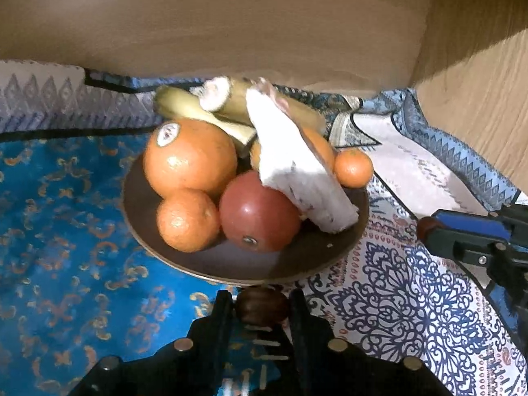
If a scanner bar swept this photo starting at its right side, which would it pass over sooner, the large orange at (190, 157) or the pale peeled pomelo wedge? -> the pale peeled pomelo wedge
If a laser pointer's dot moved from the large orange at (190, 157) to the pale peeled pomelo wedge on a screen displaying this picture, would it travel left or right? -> right
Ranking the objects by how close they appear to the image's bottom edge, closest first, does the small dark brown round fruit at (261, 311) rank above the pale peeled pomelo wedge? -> yes
